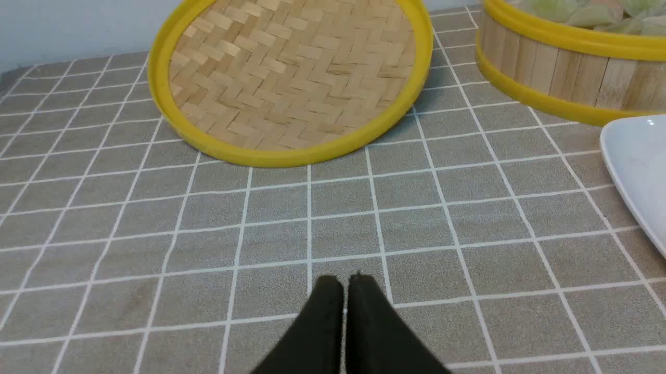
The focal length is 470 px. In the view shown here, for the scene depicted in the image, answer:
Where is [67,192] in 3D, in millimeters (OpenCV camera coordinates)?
(-218, 0, 385)

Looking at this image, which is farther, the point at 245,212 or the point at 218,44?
the point at 218,44

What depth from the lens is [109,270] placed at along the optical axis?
1.036ft

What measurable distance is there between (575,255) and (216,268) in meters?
0.225

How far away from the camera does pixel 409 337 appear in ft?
0.278

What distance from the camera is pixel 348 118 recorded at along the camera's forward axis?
15.87 inches

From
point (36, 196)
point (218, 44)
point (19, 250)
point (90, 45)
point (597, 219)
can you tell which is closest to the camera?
point (597, 219)

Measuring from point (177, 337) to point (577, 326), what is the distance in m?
0.221

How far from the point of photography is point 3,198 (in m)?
0.388

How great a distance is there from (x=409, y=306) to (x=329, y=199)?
108 millimetres

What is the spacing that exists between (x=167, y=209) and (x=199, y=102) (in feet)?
0.392

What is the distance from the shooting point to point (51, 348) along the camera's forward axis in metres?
0.275

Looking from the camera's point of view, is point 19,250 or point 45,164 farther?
point 45,164

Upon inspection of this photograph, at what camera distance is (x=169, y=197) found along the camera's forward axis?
0.367m

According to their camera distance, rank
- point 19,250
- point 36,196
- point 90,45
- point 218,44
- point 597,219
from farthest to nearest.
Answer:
point 90,45 → point 218,44 → point 36,196 → point 19,250 → point 597,219

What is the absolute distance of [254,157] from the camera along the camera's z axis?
379 mm

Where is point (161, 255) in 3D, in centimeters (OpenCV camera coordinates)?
(-11.9, 4.3, 32.2)

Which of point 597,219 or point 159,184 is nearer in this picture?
point 597,219

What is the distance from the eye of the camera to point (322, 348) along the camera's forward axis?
0.081 m

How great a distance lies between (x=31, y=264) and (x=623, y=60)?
1.456 feet

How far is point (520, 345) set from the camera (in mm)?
247

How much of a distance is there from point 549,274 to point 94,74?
1.710 feet

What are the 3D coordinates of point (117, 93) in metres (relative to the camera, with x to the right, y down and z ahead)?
(-0.233, -0.106, 0.506)
